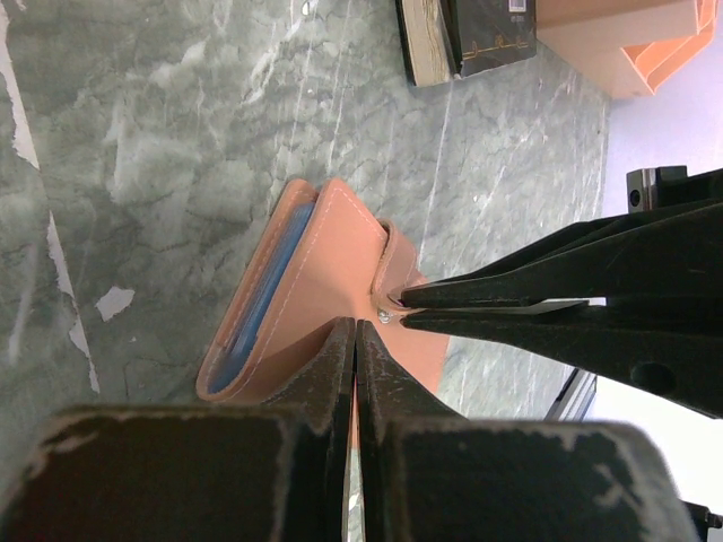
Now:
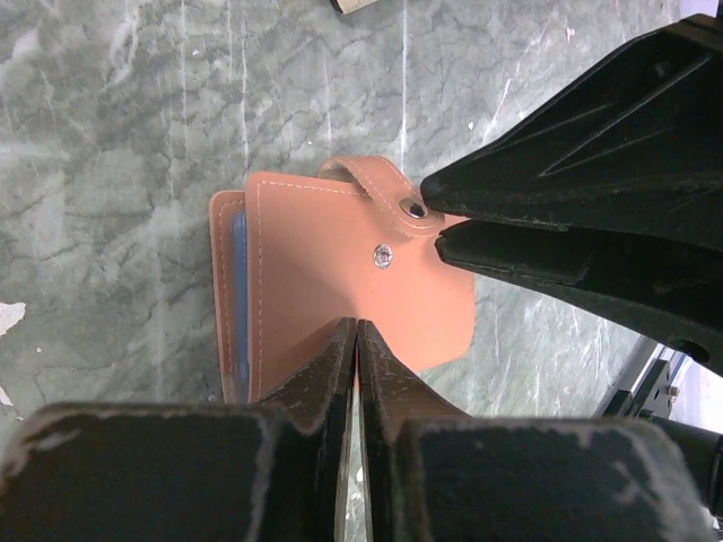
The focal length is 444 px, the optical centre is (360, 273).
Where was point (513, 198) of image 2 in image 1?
moved
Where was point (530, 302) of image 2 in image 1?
[489, 359]
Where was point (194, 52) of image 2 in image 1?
[309, 90]
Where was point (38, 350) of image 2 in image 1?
[133, 339]
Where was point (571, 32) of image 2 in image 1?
[545, 137]
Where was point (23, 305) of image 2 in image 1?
[132, 292]
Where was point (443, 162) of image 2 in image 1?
[453, 226]
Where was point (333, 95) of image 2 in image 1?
[393, 151]
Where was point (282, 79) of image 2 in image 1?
[363, 129]
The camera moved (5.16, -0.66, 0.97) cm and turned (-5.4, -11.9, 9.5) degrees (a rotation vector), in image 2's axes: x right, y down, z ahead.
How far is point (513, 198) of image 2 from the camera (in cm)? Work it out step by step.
In image 1: it moved, so can't triangulate
Depth: about 11.8 cm
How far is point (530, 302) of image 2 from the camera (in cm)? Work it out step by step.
In image 1: (489, 359)
Lens distortion: small
With the camera's turn undone = (489, 359) rotated by (5.4, 11.9, -9.5) degrees = (605, 290)
Disparity in x = 605 - 530 = 75 px
Pixels from centre = 605 - 360 = 245 px
Depth = (focal length * move right - pixels from centre * move ahead) / disparity = (444 * 5.16 - 245 * 0.97) / 75 = (2291.04 - 237.65) / 75 = 2053.39 / 75 = 27.4 cm
